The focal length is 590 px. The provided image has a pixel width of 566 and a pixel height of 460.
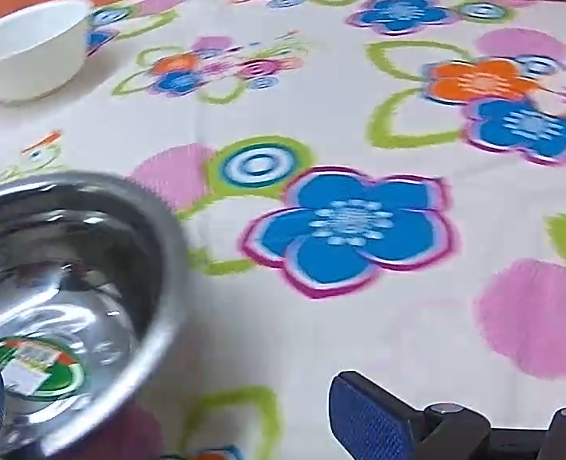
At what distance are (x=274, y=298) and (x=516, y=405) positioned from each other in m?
0.101

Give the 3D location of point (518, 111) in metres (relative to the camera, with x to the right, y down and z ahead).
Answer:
(0.133, -0.065, 0.309)

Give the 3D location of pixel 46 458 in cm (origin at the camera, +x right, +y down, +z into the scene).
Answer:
(-5.6, 5.6, 12.9)

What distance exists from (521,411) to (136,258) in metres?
0.145

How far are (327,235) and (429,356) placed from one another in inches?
2.98

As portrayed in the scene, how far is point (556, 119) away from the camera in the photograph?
0.299 meters

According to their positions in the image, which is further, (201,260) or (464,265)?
(201,260)

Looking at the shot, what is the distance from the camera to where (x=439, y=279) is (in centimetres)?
22.7

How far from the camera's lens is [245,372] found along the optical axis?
204 millimetres

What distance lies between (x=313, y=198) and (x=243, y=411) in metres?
0.115

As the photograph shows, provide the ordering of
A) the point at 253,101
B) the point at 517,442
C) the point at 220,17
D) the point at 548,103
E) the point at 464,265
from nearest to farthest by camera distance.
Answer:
the point at 517,442 < the point at 464,265 < the point at 548,103 < the point at 253,101 < the point at 220,17

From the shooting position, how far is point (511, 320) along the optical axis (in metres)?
0.207

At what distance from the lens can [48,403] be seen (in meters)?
0.200

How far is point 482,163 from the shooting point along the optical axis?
10.95 inches

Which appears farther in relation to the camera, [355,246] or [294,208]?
[294,208]

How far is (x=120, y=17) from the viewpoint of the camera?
20.48 inches

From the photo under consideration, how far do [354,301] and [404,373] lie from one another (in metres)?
0.038

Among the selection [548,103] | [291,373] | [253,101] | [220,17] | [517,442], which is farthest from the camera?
[220,17]

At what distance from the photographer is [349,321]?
0.217 m

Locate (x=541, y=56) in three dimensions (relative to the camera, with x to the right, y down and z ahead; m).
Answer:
(0.174, -0.111, 0.354)

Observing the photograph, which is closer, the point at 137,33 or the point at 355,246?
the point at 355,246

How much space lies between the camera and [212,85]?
377 mm

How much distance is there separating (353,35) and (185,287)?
0.297 metres
